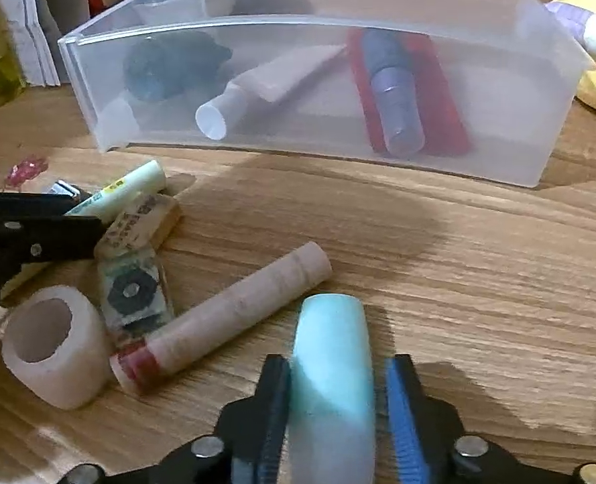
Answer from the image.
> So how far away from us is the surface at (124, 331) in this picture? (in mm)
132 millimeters.
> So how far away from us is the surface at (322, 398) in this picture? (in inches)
4 inches.
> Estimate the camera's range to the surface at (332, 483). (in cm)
9 centimeters.
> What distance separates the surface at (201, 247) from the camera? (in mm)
171 millimeters.
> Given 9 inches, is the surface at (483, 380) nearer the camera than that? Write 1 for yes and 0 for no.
1
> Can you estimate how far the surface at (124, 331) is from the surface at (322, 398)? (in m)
0.07 meters.
